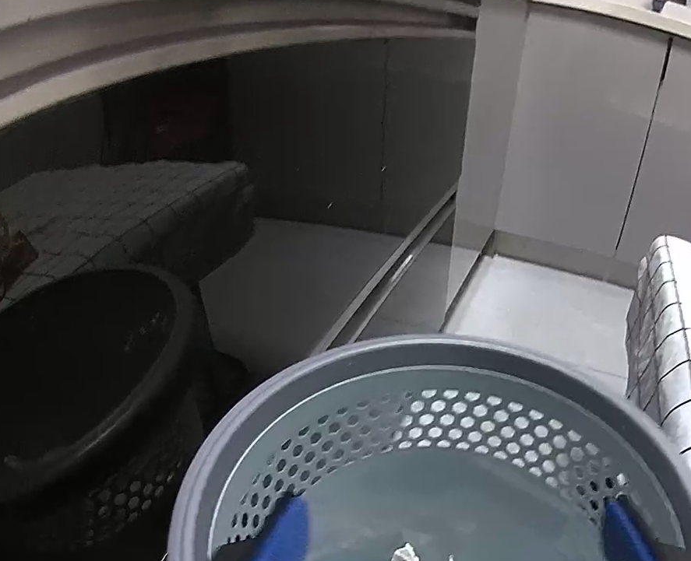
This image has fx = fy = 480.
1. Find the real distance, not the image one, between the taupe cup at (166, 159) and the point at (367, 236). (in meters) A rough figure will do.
no taupe cup in view
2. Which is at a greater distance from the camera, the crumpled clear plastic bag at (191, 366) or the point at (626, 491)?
not found
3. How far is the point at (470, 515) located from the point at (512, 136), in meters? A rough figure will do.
1.07 metres
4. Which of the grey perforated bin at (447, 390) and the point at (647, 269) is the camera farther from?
the point at (647, 269)
